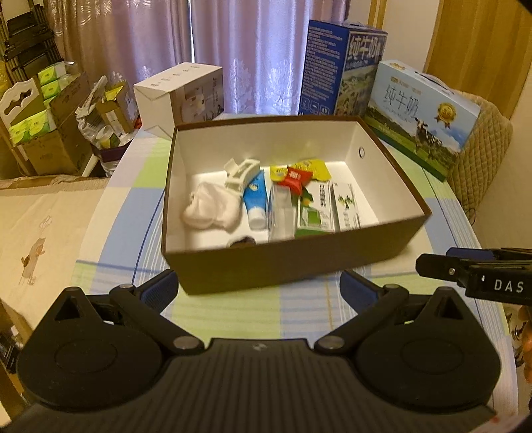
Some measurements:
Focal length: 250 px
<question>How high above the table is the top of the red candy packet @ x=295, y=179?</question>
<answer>about 0.057 meters</answer>
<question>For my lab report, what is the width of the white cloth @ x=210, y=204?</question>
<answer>about 0.080 meters</answer>
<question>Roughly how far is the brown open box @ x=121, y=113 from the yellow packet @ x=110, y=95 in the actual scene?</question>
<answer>about 0.107 meters</answer>
